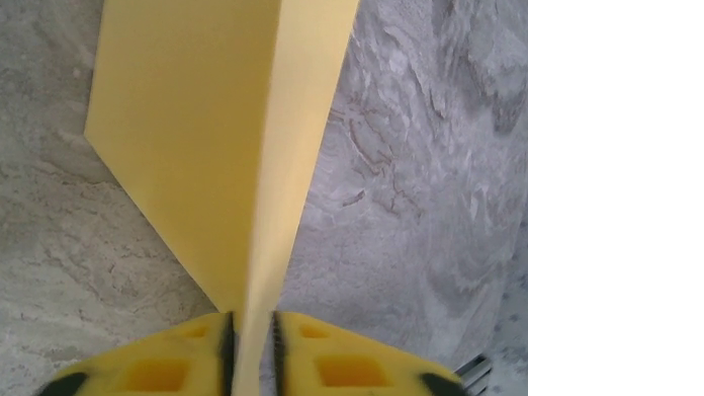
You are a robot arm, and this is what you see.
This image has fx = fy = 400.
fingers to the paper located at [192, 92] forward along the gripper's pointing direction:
4 centimeters
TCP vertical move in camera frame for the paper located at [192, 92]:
up
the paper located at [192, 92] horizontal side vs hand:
left
